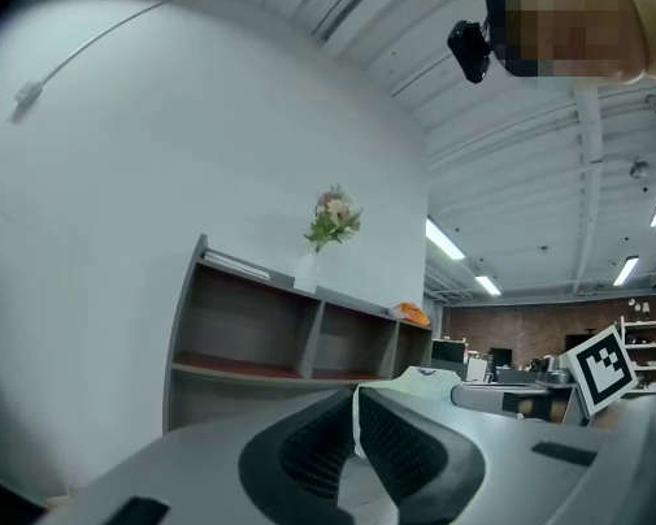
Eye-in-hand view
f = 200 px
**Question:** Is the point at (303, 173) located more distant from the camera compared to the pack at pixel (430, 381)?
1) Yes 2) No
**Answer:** 1

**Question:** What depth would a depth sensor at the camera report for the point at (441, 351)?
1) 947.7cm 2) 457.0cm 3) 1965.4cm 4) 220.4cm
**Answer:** 4

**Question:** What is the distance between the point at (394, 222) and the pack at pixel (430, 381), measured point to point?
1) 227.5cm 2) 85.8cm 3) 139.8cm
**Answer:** 2

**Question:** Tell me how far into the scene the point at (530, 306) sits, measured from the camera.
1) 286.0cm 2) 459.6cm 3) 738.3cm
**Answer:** 1

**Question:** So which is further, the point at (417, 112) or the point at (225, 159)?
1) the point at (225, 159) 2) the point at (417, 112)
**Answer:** 2

